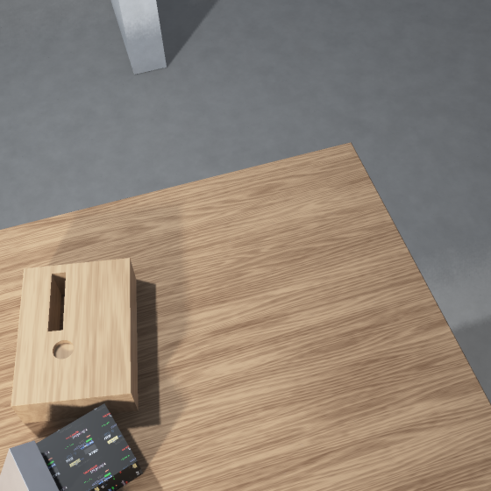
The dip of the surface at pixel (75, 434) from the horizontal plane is 0 deg.
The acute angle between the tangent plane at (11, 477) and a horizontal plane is 61 deg.
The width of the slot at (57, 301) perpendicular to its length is 2.1cm.
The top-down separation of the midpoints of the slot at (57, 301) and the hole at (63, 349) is 7.9cm.
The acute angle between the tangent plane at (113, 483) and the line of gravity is 0 deg.
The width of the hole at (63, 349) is 2.9cm.
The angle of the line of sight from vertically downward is 35 deg.
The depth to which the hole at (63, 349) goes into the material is 0.7cm.
